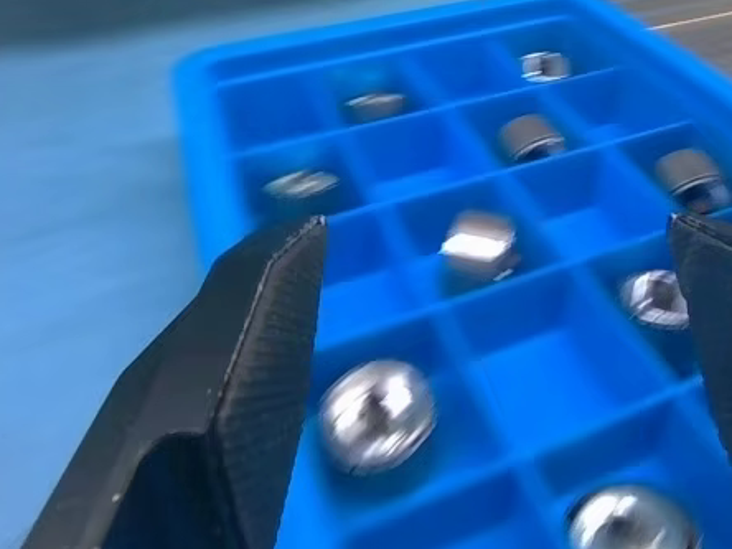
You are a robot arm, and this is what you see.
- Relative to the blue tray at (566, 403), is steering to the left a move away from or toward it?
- away from
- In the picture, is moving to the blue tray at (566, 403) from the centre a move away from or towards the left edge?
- away from
